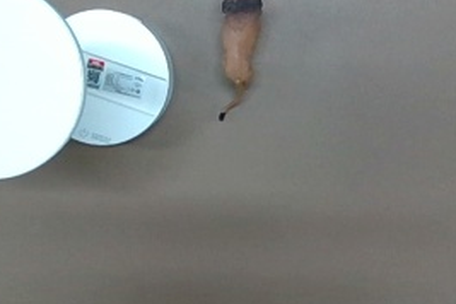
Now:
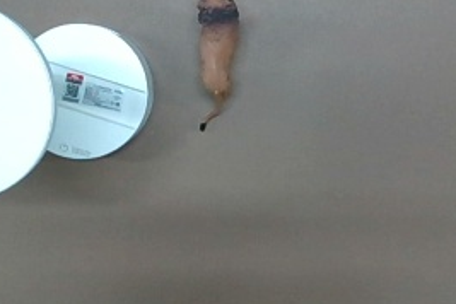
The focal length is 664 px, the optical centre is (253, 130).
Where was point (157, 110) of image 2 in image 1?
[177, 98]
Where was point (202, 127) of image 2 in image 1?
[221, 116]
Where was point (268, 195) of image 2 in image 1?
[285, 186]
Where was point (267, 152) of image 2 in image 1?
[285, 144]
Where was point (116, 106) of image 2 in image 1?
[137, 93]
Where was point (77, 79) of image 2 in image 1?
[98, 65]
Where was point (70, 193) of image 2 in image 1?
[88, 180]
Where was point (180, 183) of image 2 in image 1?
[197, 172]
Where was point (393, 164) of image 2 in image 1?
[411, 159]
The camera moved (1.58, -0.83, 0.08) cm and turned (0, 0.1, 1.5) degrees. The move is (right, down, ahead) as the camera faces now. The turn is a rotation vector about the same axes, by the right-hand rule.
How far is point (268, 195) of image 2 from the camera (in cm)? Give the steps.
In image 1: (285, 186)
Lens distortion: small
With the camera's turn undone = (285, 186) rotated by (0, -0.1, -1.5) degrees = (285, 185)
Disparity in x = 285 − 268 = 17 px
Pixels from centre = 285 − 253 = 32 px
Depth = (focal length × move right − pixels from centre × move ahead) / disparity = (664 × 1.58 − 32 × 0.08) / 17 = (1049.12 − 2.56) / 17 = 1046.56 / 17 = 61.6 cm
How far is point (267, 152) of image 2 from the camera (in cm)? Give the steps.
In image 1: (285, 144)
Lens distortion: small
With the camera's turn undone = (285, 144) rotated by (0, -0.1, -1.5) degrees = (284, 143)
Disparity in x = 284 − 267 = 17 px
Pixels from centre = 284 − 253 = 31 px
Depth = (focal length × move right − pixels from centre × move ahead) / disparity = (664 × 1.58 − 31 × 0.08) / 17 = (1049.12 − 2.48) / 17 = 1046.64 / 17 = 61.6 cm
